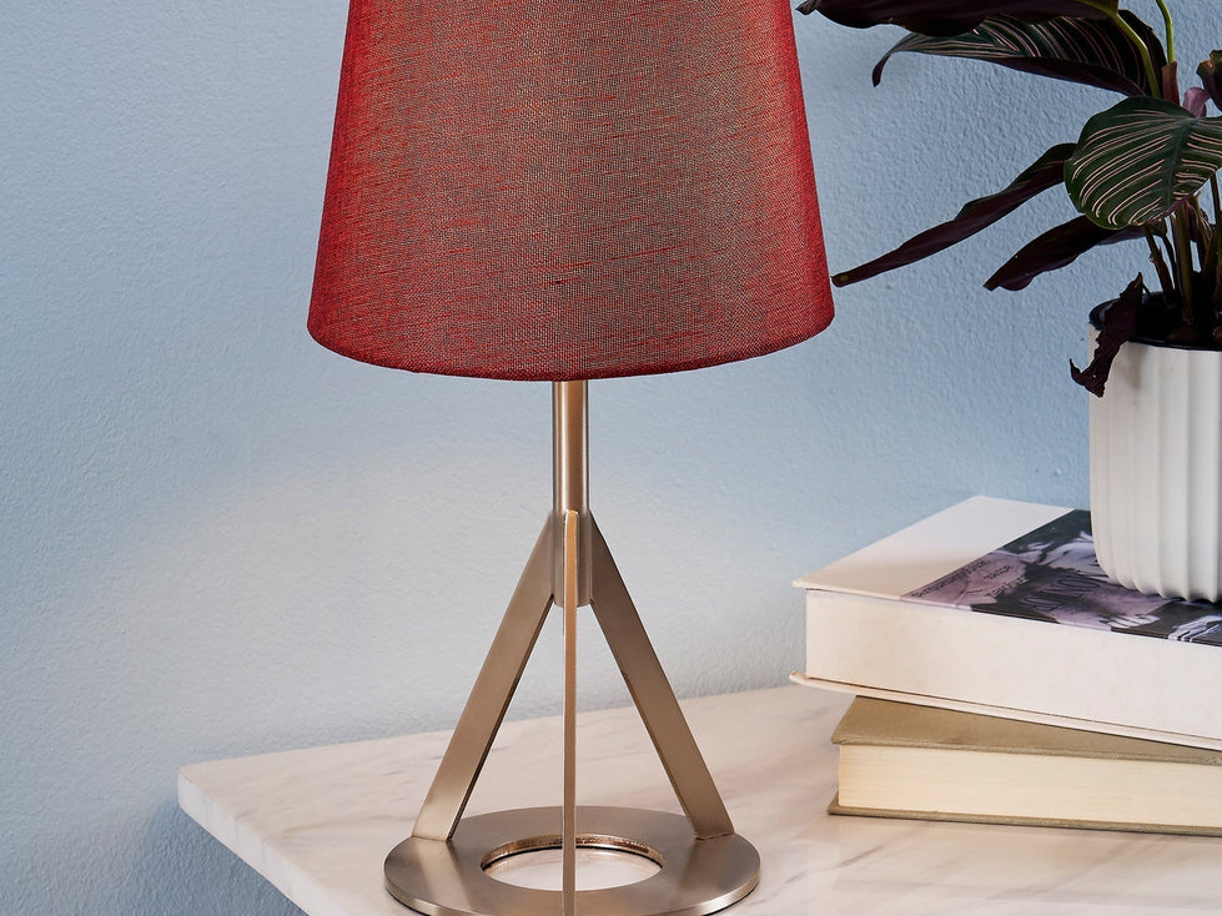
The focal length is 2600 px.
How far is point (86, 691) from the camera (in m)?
1.163
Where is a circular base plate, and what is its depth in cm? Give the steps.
Position in the image: (594, 907)
Edge pixels: (385, 875), (757, 870)
Size in pixels = √((757 − 385)² + (875 − 870)²) = 372 px
True size ≈ 14.7 cm
Distance = focal length × true size / size in pixels = 2600 × 14.7 / 372 = 102.7 cm
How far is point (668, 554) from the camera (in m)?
1.274
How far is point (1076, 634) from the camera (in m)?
1.075
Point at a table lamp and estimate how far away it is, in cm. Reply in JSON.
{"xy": [568, 240], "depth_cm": 90.7}
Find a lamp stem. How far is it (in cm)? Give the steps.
Position in the image: (571, 486)
Edge pixels: (571, 383), (576, 604)
Size in pixels = √((576 − 571)² + (604 − 383)²) = 221 px
True size ≈ 8.7 cm
Distance = focal length × true size / size in pixels = 2600 × 8.7 / 221 = 102.4 cm
